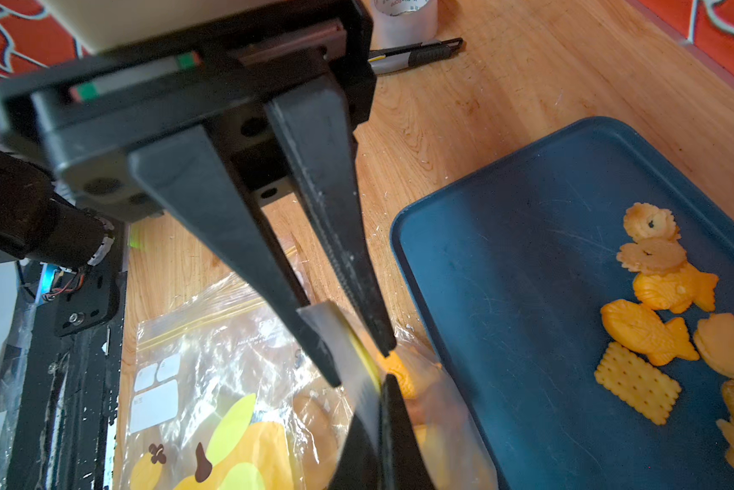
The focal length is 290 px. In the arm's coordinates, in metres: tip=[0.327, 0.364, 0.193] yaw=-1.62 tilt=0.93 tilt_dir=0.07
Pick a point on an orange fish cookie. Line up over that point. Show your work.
Orange fish cookie: pixel (633, 324)
Going straight down, the gripper lands at: (412, 384)
Offset right in the picture ≈ 0.172 m
Offset up in the picture ≈ 0.040 m
Picture right, in the arm's axes = (cos(yaw), sin(yaw)) = (cos(-1.62), sin(-1.62)) = (-0.049, -0.999)
Picture up, in the arm's axes = (-sin(yaw), cos(yaw)) = (0.999, -0.049)
Move = offset right × picture right + offset up × picture up = 0.172 × (-0.049, -0.999) + 0.040 × (0.999, -0.049) = (0.032, -0.174) m
Goal = tip + move = (0.327, 0.364) + (0.032, -0.174) = (0.359, 0.190) m
Length of the move = √(0.032² + (-0.174)²) = 0.177 m
Already lined up (within 0.02 m)? 0.177 ≥ 0.02, so no
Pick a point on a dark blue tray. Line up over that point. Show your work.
Dark blue tray: pixel (506, 244)
Going straight down, the gripper lands at: (412, 384)
Offset right in the picture ≈ 0.097 m
Offset up in the picture ≈ 0.113 m
Picture right, in the arm's axes = (cos(yaw), sin(yaw)) = (cos(-1.62), sin(-1.62)) = (-0.049, -0.999)
Picture up, in the arm's axes = (-sin(yaw), cos(yaw)) = (0.999, -0.049)
Move = offset right × picture right + offset up × picture up = 0.097 × (-0.049, -0.999) + 0.113 × (0.999, -0.049) = (0.108, -0.102) m
Goal = tip + move = (0.327, 0.364) + (0.108, -0.102) = (0.435, 0.262) m
Length of the move = √(0.108² + (-0.102)²) = 0.149 m
Already lined up (within 0.02 m)? 0.149 ≥ 0.02, so no
